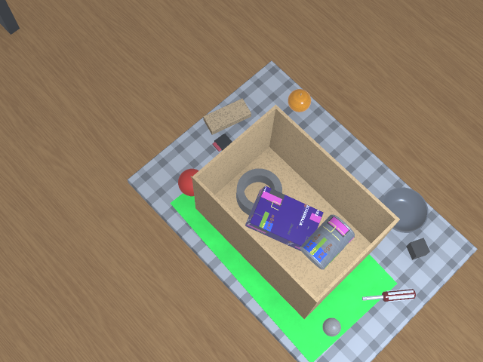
what depth is the ball at pixel (331, 326) at
Report lengths in m.
Answer:
1.49
what depth is the plug at pixel (222, 142) at
Report lengths in m.
Answer:
1.69
what depth is the box at pixel (227, 116) at
Report lengths in m.
Answer:
1.70
